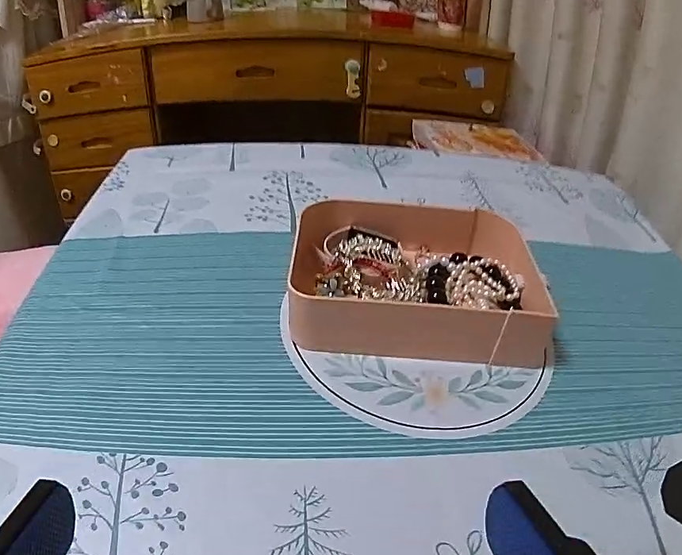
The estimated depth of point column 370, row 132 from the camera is 113.7 centimetres.
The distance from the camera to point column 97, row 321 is 33.3 centimetres.
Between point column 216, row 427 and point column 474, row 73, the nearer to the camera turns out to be point column 216, row 427.
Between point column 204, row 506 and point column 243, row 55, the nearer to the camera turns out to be point column 204, row 506.
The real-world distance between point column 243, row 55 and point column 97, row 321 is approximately 86.9 centimetres.
